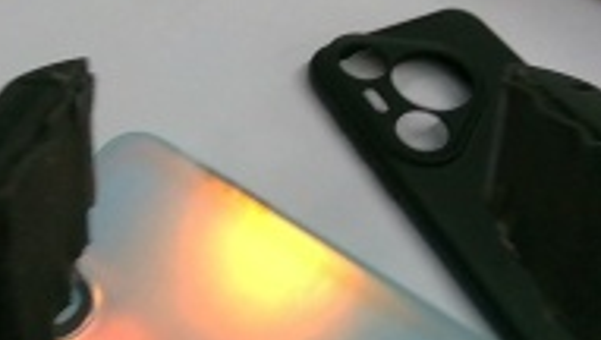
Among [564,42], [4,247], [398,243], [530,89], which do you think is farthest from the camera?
[564,42]

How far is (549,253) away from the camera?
3.76 inches

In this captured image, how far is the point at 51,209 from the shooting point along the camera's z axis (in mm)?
83

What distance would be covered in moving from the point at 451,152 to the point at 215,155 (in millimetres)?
77

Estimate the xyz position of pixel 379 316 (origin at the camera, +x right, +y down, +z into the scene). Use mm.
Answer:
(21, 39, 195)

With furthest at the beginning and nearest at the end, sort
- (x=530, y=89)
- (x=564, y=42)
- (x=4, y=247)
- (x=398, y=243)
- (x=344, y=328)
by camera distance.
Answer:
(x=564, y=42), (x=398, y=243), (x=344, y=328), (x=530, y=89), (x=4, y=247)

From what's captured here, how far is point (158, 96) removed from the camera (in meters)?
0.241

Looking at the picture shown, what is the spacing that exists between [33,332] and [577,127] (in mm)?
70

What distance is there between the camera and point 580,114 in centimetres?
8.8

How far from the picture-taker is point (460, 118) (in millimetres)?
237

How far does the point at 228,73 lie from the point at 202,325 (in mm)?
102

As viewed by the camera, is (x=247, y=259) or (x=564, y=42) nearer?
(x=247, y=259)

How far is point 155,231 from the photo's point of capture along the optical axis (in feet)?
0.652

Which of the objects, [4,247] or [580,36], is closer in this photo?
[4,247]

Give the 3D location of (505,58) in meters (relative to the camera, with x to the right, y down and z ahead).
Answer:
(0.075, -0.042, 0.259)

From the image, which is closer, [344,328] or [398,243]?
[344,328]

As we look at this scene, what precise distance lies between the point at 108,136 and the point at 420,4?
143 millimetres

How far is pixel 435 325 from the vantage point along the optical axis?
0.650ft

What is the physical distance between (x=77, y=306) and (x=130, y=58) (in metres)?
0.104

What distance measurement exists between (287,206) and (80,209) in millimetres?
129

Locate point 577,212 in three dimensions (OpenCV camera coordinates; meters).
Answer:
(0.033, 0.005, 0.088)

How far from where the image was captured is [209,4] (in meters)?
0.273

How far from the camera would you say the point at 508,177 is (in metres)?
0.104
